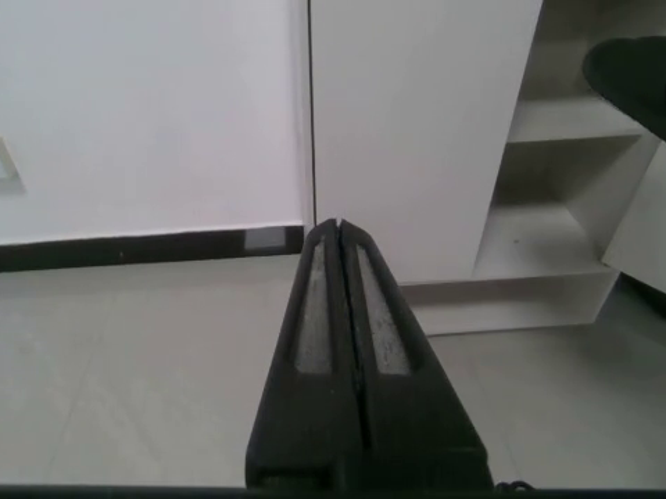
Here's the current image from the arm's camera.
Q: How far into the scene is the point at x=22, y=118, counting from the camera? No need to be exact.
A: about 0.60 m
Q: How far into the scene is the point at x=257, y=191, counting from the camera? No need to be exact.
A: about 0.71 m
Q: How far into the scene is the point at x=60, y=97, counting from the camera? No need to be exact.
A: about 0.59 m
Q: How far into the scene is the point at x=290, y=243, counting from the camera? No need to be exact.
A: about 0.77 m
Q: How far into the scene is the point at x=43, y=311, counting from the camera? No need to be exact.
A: about 0.67 m
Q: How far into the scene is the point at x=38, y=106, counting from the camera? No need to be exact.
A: about 0.59 m
